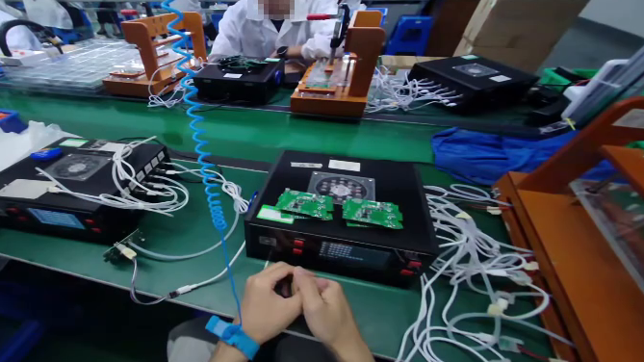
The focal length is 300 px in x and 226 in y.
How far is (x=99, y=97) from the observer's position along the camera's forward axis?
88.7 centimetres

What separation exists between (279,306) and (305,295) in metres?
0.040

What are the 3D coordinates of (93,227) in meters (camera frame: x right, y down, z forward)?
(-0.350, 0.098, 0.402)

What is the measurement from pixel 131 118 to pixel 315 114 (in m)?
0.719

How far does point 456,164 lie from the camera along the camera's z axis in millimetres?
731

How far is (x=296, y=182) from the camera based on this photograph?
18.56 inches

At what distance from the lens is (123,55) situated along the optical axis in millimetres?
1106

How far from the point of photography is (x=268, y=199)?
0.431 metres

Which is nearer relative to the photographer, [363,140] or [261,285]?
[261,285]

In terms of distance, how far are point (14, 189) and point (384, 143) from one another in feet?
3.243

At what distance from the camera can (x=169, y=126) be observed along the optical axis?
1.062 meters

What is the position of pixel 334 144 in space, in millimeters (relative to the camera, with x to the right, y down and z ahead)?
(40, -177, 1111)

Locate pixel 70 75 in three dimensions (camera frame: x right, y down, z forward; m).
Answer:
(-0.868, -0.487, 0.849)

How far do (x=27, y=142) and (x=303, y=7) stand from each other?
1.045 m

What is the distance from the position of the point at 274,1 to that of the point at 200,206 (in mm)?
921

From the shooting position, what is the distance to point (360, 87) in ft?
2.737

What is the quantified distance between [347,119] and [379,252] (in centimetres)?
59.4

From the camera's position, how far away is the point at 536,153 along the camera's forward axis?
800 millimetres

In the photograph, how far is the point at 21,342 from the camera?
76.7cm
